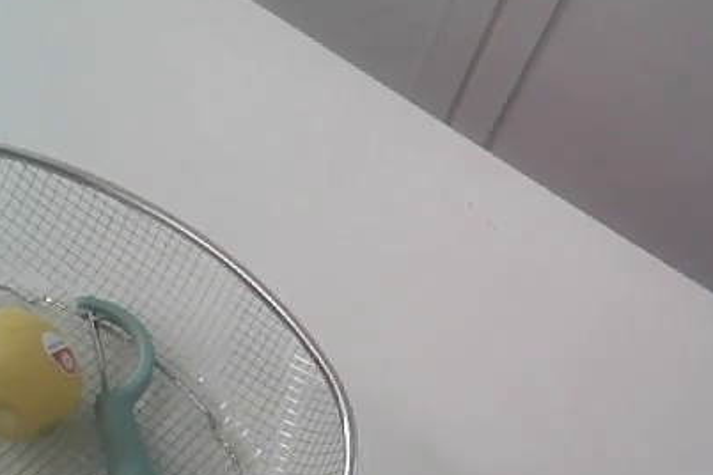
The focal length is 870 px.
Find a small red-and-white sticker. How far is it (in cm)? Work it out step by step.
Location: (57, 346)
Endpoints: (43, 335), (77, 369)
Size in the image = sqrt((77 - 43)**2 + (369 - 335)**2) = 48 px
Real size ~ 2.3 cm
Distance = focal length * real size / size in the image = 870 * 2.3 / 48 = 41.7 cm
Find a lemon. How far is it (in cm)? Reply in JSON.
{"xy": [9, 373], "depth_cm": 40.5}
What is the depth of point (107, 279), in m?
0.50
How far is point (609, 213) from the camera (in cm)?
123.1
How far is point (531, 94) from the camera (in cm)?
114.6
